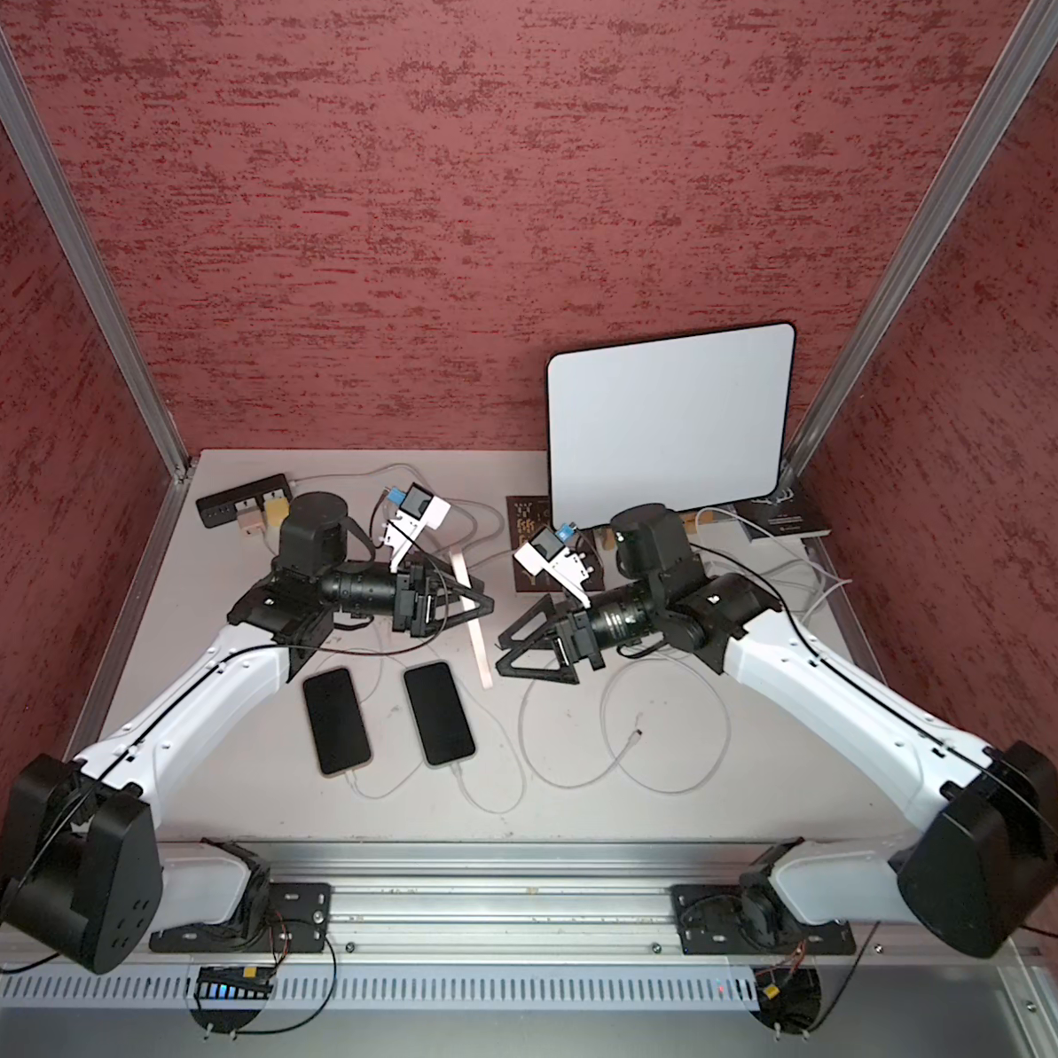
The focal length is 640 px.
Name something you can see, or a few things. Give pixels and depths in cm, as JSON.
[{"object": "middle phone green case", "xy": [437, 705], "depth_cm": 91.5}, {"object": "left phone pink case", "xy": [332, 702], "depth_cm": 92.8}]
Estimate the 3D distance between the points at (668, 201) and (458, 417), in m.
0.488
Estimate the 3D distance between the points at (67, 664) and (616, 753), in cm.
79.2
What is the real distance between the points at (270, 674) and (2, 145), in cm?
75.6
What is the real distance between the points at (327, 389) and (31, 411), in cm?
45.5
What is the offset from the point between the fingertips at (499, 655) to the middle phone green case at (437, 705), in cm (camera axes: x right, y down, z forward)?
-7.3, 12.0, 23.3
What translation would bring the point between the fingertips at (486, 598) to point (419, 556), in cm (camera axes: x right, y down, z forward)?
-7.3, -4.4, 2.0
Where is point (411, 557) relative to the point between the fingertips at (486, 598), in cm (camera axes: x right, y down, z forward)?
-8.1, -4.4, 0.7
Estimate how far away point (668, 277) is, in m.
0.975
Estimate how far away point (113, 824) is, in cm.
40.6
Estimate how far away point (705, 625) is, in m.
0.564
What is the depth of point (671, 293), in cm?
99.7
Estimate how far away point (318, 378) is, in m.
1.124
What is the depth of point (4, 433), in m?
0.790
